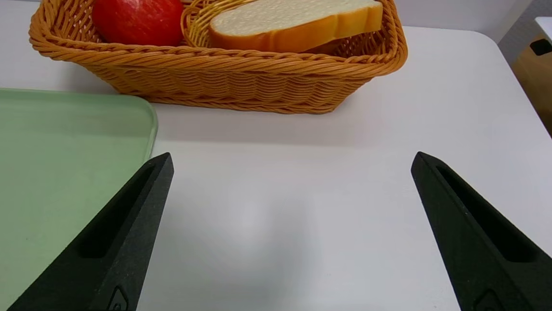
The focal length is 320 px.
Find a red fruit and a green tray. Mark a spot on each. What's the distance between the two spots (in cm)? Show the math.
Red fruit: at (138, 19), depth ≈ 26.4 cm
Green tray: at (25, 169), depth ≈ 26.9 cm
Offset across the image ≈ 16.1 cm
Depth offset = 26.9 - 26.4 = 0.5 cm
Total distance = sqrt(offset across the image^2 + depth offset^2) = sqrt(16.1^2 + 0.5^2) = 16.1 cm
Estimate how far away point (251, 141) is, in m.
0.308
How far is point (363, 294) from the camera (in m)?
0.233
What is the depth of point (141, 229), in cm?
9.2
